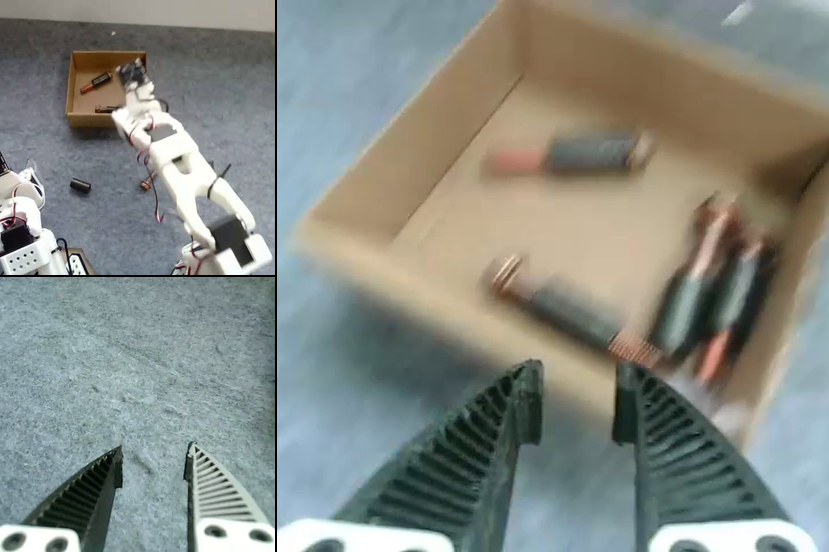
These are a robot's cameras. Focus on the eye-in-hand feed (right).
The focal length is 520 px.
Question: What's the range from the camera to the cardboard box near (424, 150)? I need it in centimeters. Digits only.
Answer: 21.2

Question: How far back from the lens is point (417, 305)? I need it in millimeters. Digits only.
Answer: 160

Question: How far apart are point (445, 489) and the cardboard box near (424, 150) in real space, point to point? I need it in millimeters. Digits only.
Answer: 157

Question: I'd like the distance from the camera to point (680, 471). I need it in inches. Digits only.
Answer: 3.4

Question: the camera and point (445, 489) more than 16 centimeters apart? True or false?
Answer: false

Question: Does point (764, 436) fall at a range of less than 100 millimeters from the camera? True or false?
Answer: false

